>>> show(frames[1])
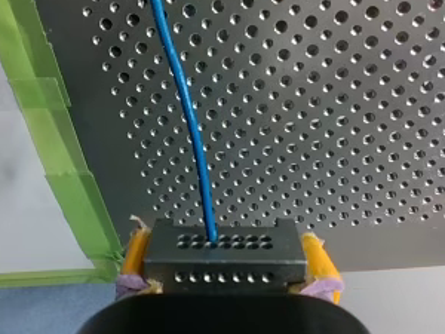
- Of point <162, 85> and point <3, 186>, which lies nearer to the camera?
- Point <162, 85>
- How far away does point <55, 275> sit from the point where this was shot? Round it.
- 49 centimeters
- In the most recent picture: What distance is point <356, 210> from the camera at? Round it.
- 40 centimeters
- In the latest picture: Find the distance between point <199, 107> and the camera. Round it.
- 35 centimeters
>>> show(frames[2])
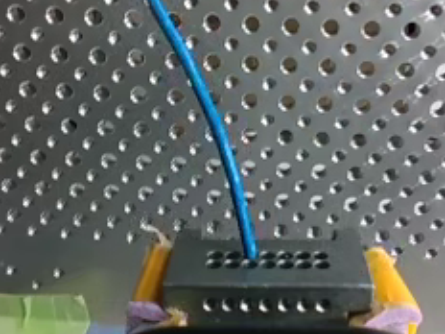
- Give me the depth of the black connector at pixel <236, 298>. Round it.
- 11 centimeters
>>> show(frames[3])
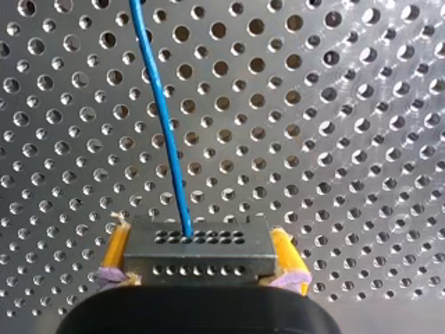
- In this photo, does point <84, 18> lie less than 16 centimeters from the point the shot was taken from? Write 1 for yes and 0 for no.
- 0
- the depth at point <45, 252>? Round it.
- 28 centimeters
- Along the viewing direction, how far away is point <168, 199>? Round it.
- 27 centimeters
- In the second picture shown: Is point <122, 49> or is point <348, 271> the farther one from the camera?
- Point <122, 49>
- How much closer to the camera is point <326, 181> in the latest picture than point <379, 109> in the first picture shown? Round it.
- 8 centimeters
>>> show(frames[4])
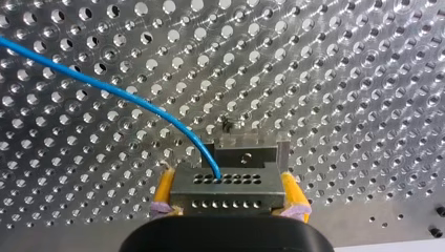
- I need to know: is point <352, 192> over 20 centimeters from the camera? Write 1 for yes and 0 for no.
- 1
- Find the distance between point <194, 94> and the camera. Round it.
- 26 centimeters
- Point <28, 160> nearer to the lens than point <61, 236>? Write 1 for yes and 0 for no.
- 1
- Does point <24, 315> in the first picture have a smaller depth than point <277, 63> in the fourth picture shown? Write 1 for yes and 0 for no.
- 0
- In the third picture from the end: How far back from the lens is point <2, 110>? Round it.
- 33 centimeters
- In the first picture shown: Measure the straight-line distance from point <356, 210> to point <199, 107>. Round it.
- 17 centimeters
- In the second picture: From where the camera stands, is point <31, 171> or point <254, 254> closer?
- Point <254, 254>
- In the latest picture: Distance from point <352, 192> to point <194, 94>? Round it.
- 18 centimeters
